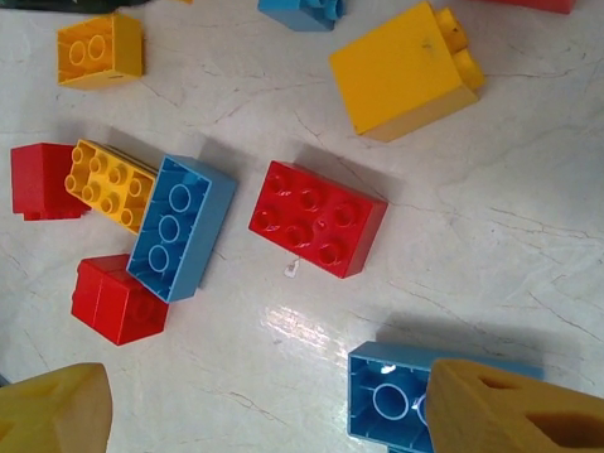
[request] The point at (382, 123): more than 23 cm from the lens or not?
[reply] Nope.
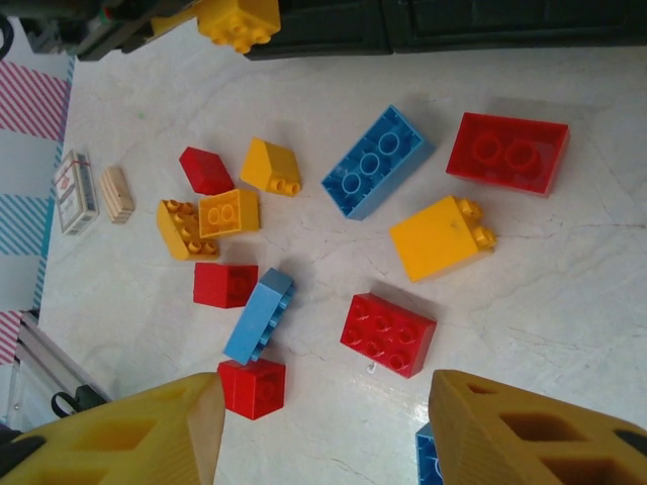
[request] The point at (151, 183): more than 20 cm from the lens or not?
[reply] Yep.
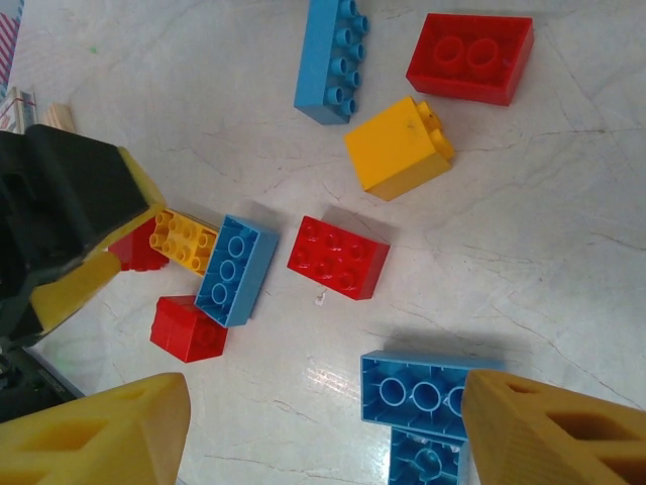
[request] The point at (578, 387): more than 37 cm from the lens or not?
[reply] Nope.
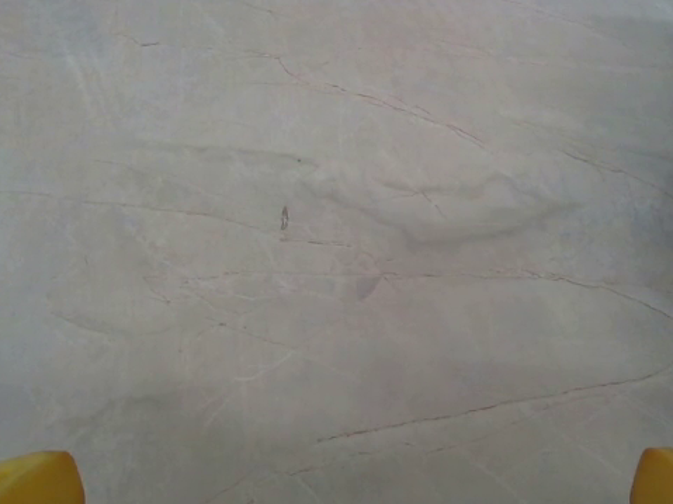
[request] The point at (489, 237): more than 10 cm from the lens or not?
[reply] Yep.
